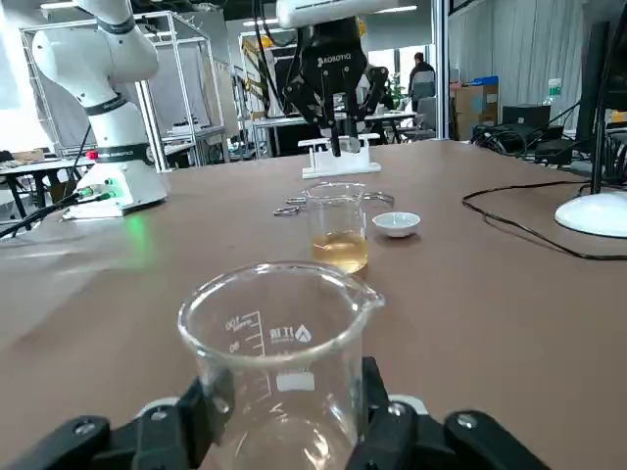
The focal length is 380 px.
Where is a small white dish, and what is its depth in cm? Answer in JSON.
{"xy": [393, 224], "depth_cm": 55.3}
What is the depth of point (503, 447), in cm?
8.8
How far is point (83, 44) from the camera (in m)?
0.739
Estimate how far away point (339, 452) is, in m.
0.138
